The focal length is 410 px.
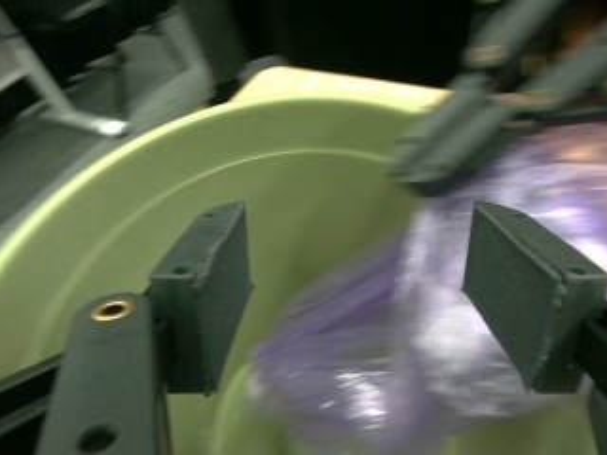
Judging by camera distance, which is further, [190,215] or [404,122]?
[190,215]

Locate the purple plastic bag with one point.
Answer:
[399,361]

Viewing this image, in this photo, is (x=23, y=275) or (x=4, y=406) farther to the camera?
(x=23, y=275)

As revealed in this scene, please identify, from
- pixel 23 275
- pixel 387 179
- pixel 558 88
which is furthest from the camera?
pixel 387 179

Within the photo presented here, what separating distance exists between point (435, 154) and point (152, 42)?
2357mm

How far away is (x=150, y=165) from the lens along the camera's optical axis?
8.19 inches

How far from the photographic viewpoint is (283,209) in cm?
24.2

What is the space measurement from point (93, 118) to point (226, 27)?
800mm

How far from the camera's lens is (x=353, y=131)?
20.4cm

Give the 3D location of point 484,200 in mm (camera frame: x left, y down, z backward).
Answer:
(-63, -9, -139)

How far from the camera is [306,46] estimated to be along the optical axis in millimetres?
1256

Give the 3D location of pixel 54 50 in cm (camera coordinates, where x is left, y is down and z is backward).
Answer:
(108.3, -77.3, -184.5)

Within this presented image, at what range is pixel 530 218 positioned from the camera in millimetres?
90

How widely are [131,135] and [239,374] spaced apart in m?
1.593

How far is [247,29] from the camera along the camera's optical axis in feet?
4.497

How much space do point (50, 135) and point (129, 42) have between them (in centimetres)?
68.9

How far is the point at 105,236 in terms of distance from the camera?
203 millimetres

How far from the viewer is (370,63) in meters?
1.155
